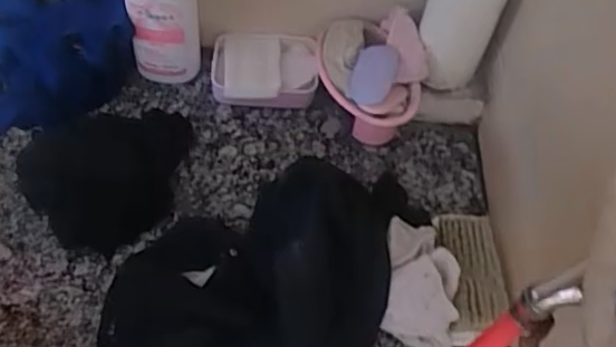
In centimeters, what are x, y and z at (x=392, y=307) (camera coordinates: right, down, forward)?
(7.9, 12.7, 64.2)

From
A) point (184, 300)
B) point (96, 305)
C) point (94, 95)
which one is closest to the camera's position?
point (184, 300)

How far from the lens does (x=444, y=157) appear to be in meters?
0.79

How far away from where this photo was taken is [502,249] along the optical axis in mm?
707

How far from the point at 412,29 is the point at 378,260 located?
0.26 meters

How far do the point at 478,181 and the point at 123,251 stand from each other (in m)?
0.41

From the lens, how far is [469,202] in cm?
75.5

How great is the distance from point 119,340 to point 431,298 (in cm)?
28.8

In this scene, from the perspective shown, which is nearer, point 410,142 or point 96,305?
point 96,305

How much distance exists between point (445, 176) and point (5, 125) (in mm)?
521

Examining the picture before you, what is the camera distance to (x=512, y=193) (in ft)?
2.31

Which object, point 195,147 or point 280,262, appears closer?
point 280,262

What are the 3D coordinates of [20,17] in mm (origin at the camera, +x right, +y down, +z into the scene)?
(-328, -179, 724)

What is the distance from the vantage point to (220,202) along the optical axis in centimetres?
73.1

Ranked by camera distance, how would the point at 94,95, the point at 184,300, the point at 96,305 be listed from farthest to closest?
1. the point at 94,95
2. the point at 96,305
3. the point at 184,300

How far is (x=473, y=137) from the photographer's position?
2.646 ft

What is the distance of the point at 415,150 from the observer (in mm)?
789

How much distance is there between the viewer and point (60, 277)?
0.67 m

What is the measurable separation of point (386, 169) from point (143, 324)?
0.34 metres

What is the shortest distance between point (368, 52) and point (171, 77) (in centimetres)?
24.1

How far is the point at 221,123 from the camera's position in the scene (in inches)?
30.89

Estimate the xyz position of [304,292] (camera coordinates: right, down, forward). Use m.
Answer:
(-0.004, 0.103, 0.573)

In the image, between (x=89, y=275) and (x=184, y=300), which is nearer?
(x=184, y=300)
